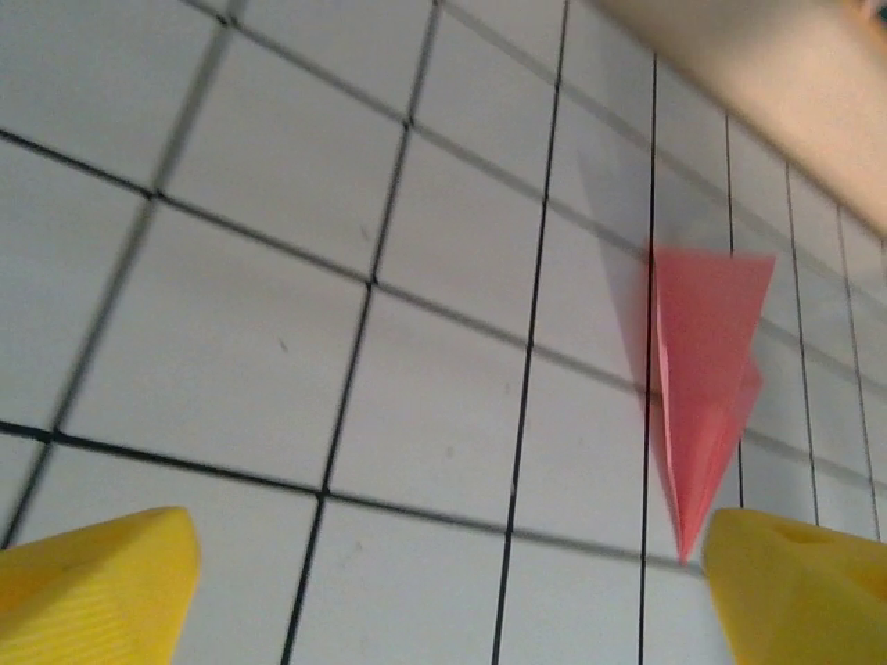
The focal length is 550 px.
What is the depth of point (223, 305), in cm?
22.6
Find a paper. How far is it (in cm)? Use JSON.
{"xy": [710, 294], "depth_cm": 36.5}
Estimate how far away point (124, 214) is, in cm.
21.5
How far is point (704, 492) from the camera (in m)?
0.345
